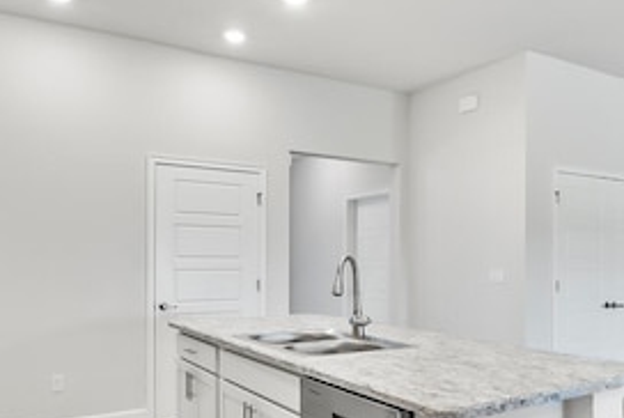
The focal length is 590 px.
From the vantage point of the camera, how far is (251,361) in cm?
252

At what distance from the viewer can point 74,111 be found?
4515 mm

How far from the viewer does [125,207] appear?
4616 mm

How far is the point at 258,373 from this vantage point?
8.03ft

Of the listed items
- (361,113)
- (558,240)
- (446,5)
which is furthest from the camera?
(361,113)

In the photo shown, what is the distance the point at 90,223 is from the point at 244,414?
246cm

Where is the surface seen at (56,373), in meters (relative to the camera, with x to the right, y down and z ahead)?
(-1.77, 1.17, 4.27)

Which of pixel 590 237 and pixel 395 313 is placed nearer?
pixel 590 237

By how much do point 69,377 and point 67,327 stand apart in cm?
36

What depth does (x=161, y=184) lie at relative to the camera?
4.75 m

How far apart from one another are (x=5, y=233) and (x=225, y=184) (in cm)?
161

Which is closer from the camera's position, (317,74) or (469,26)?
(469,26)

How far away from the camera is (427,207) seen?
5684mm

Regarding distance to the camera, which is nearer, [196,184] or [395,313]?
[196,184]

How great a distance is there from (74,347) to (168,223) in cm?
113

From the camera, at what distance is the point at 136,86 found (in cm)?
474

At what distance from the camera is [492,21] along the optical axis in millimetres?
4197

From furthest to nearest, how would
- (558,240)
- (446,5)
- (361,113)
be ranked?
(361,113)
(558,240)
(446,5)

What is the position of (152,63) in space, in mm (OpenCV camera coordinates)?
(-1194, -1093, 4802)

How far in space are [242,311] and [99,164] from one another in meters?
1.57

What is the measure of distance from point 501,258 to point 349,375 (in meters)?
3.30

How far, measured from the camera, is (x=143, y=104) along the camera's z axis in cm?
475

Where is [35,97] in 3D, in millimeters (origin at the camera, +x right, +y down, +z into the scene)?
(-1896, -748, 4412)
